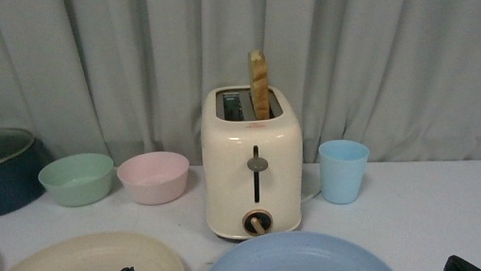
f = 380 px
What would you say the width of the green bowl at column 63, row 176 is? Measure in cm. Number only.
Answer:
10.7
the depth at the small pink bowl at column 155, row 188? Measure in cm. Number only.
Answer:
59.7
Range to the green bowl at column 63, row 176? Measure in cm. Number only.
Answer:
66.0
